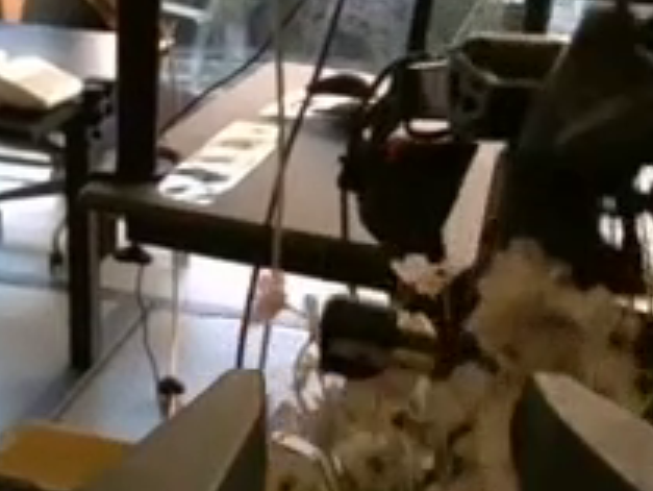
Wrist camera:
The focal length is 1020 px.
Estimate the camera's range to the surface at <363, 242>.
approx. 1009 mm
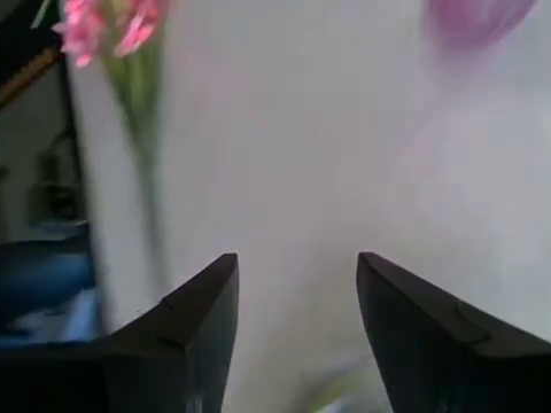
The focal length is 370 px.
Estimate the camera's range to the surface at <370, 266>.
approx. 102 mm
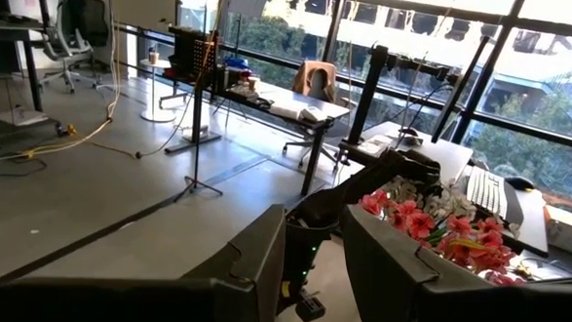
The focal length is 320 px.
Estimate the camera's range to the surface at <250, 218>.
approx. 2346 mm
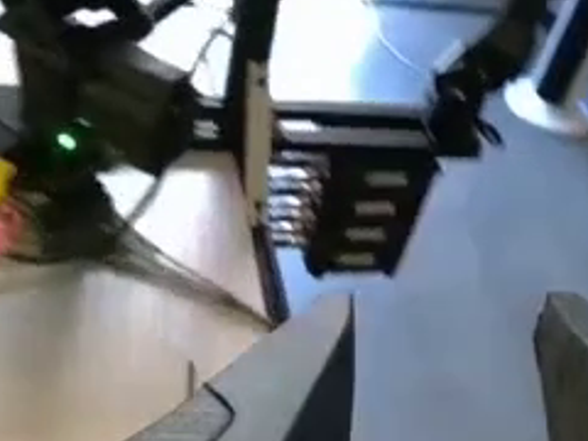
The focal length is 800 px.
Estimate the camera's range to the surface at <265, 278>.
approx. 709 mm
